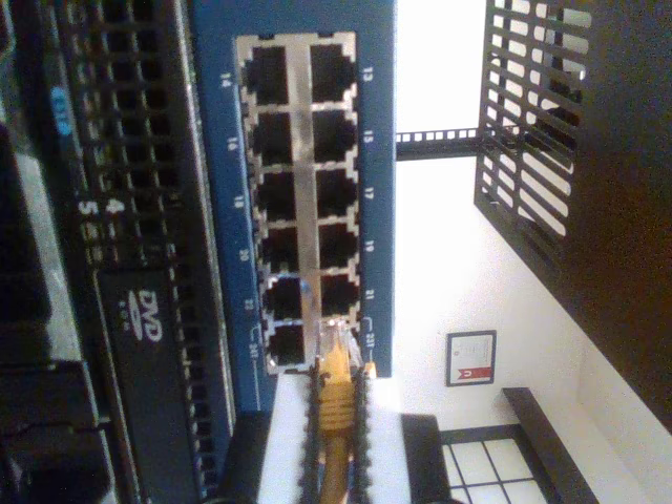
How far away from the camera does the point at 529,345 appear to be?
3387 mm

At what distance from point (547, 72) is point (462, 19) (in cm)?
220.9

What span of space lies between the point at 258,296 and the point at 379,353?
0.120 feet

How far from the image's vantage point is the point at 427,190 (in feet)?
9.28

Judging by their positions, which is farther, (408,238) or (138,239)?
(408,238)

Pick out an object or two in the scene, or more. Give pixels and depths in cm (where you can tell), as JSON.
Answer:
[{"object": "yellow-orange cable", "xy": [336, 403]}, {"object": "blue network switch", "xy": [215, 169], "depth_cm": 14.6}]

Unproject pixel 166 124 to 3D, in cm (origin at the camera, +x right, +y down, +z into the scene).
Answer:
(-3.6, -2.6, 13.2)

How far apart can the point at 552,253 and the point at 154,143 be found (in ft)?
1.14

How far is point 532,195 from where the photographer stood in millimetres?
454

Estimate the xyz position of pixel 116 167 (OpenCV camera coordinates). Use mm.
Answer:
(-47, -17, 133)

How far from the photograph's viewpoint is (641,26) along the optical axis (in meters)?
0.31

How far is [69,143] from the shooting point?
127 millimetres

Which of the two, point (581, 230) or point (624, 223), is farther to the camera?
point (581, 230)

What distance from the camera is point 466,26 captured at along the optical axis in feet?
8.13

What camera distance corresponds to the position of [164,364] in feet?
0.51

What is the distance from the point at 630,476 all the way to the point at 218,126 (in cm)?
352.5

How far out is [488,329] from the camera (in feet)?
10.77

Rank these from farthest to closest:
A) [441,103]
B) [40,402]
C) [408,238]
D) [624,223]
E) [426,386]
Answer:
[426,386]
[408,238]
[441,103]
[624,223]
[40,402]
